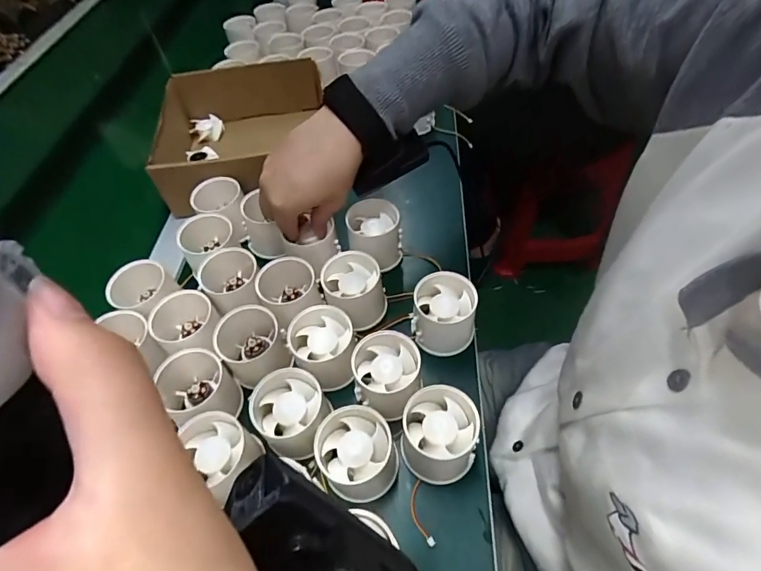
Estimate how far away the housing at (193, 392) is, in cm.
34.7
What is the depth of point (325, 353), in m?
0.339
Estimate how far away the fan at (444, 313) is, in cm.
37.5
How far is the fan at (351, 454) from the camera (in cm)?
31.1
